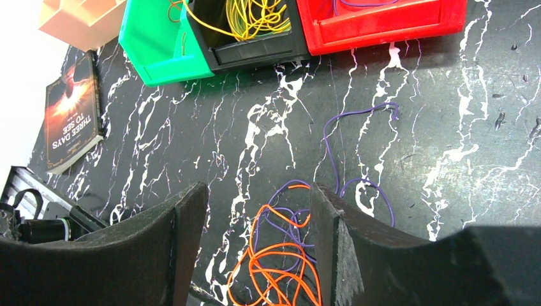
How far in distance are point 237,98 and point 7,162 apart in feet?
2.051

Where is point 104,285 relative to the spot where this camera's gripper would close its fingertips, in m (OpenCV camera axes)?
(-0.027, 0.010, -0.091)

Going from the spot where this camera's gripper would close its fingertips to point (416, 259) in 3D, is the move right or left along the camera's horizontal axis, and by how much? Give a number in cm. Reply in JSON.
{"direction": "right", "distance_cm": 3.2}

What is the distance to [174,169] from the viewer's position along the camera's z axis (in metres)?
0.364

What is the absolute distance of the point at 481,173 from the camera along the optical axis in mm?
199

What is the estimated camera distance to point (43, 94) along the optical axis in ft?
2.080

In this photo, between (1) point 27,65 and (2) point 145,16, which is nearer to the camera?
(2) point 145,16

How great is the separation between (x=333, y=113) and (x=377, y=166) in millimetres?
66

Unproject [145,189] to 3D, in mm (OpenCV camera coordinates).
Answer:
(-175, 47, 386)

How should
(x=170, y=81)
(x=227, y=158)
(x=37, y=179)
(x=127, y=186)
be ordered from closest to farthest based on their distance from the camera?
(x=227, y=158) → (x=170, y=81) → (x=127, y=186) → (x=37, y=179)

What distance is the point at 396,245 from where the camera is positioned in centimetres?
6.2

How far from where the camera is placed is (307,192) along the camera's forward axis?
0.866 ft

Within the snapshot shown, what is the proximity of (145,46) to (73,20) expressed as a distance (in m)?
0.223

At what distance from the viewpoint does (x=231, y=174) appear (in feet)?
1.033

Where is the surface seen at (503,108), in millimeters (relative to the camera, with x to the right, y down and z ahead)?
(170, -35, 201)

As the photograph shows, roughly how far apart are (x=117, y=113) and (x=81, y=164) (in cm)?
12.2

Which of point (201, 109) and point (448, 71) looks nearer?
point (448, 71)

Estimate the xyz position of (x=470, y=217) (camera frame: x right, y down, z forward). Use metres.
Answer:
(0.144, 0.045, 0.197)

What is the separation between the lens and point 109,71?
19.95 inches

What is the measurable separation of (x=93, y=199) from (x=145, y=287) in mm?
453

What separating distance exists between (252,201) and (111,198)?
0.860 ft

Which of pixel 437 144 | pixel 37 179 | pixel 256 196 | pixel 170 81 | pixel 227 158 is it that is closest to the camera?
pixel 437 144

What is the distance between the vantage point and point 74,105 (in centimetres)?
52.8

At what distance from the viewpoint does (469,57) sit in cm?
21.8

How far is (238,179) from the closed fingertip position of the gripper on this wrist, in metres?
0.162

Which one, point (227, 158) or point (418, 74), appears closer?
point (418, 74)

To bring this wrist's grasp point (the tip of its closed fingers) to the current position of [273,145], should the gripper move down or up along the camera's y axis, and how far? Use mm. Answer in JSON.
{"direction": "up", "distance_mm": 28}
